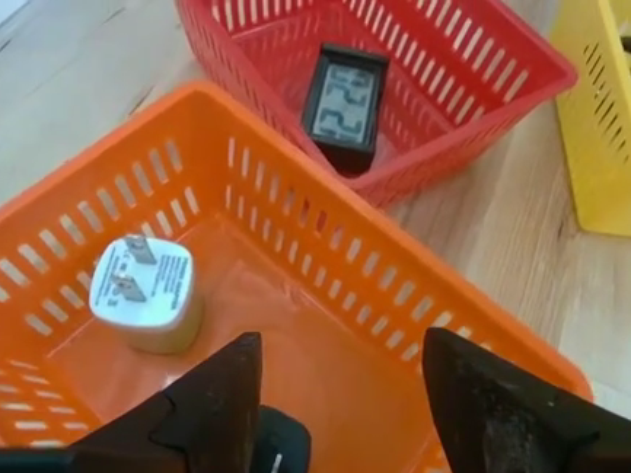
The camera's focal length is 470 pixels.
**Gripper yanks the white plug at column 146, row 291 sideways, camera view: which way does it go, left or right?
A. right
B. left**
A

**To move the orange basket at column 9, row 277 off the picture by the shortest route, should it be slid left or right?
A. left
B. right**
A

**Going by the picture, should the white plug at column 146, row 291 be shifted right or left to make it more off-centre?
A. right
B. left**
B

